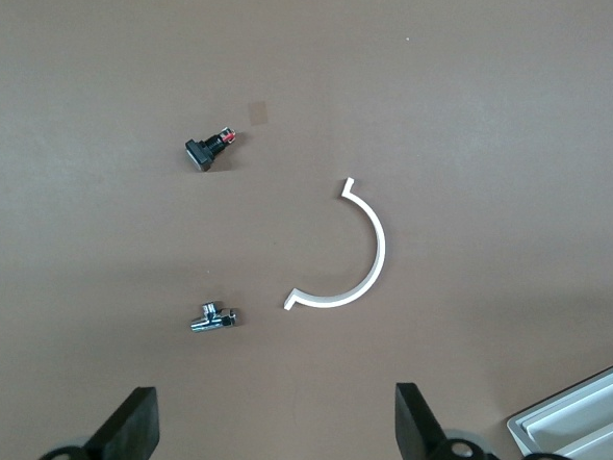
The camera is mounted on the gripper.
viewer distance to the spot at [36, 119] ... 542 mm
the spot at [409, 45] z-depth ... 528 mm
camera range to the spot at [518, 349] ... 560 mm
